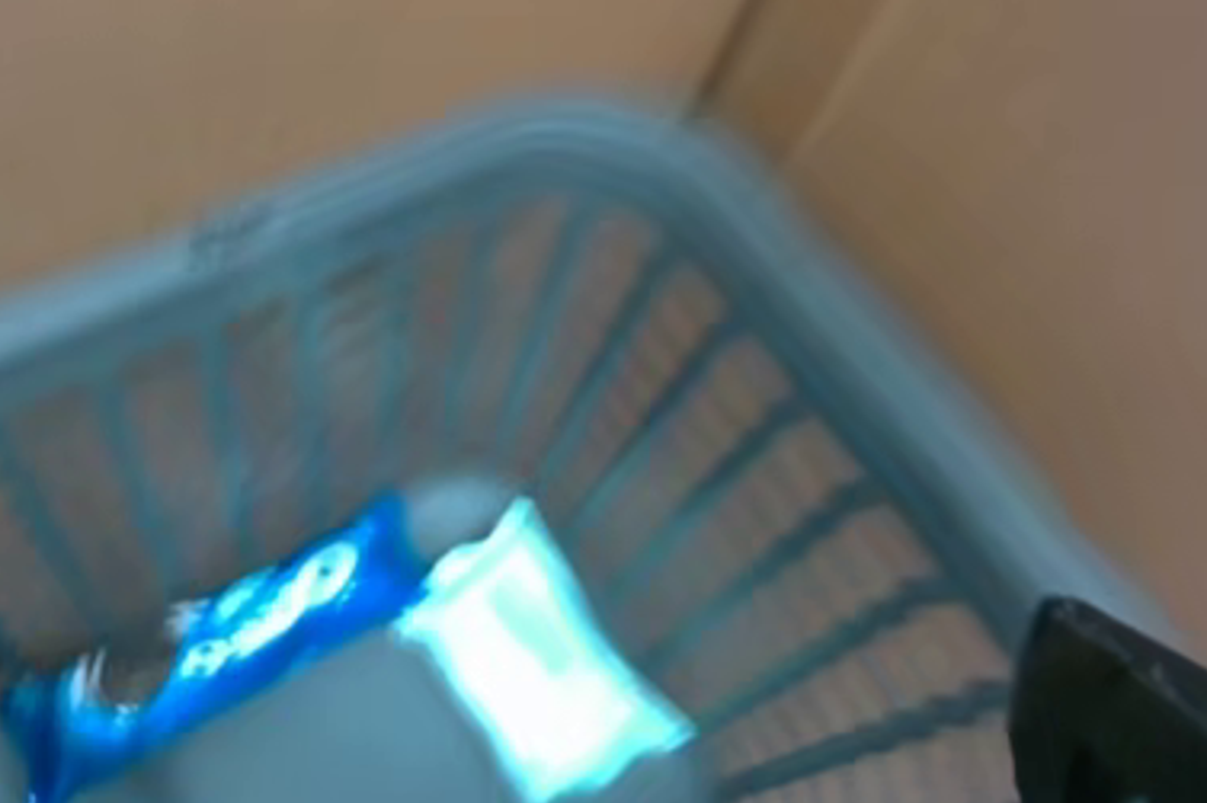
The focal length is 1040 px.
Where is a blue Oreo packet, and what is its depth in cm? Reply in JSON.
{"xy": [340, 587], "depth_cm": 48.2}
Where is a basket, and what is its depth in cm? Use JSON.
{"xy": [542, 302], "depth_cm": 43.1}
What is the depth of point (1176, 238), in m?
0.49
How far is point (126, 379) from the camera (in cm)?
33.7
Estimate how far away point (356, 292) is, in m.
0.37
